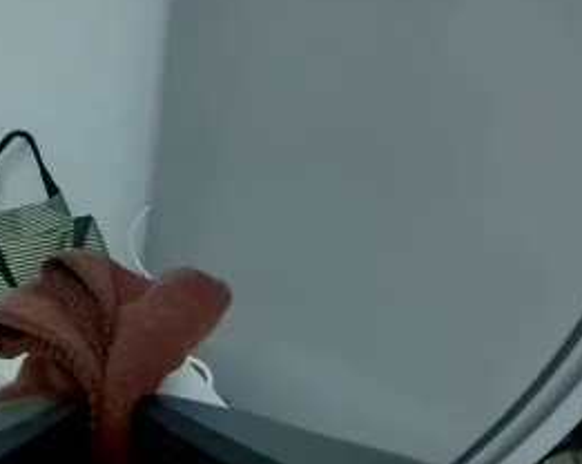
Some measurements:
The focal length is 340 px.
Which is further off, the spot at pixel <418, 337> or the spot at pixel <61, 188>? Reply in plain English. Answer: Comparing how far the spot at pixel <418, 337> and the spot at pixel <61, 188> are from the camera, the farther is the spot at pixel <61, 188>.
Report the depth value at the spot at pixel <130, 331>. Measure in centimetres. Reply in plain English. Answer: The camera depth at the spot at pixel <130, 331> is 9.3 centimeters.
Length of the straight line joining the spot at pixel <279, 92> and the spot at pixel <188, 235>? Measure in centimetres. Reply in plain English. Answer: The segment joining the spot at pixel <279, 92> and the spot at pixel <188, 235> has a length of 21.9 centimeters.
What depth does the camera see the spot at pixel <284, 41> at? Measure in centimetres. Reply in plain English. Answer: The distance from the camera to the spot at pixel <284, 41> comes out to 32.4 centimeters.
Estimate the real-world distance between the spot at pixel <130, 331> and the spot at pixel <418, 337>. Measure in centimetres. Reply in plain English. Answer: A string stretched from the spot at pixel <130, 331> to the spot at pixel <418, 337> would measure 32.7 centimeters.
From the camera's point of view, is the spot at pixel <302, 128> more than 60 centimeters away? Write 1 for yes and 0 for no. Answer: 0
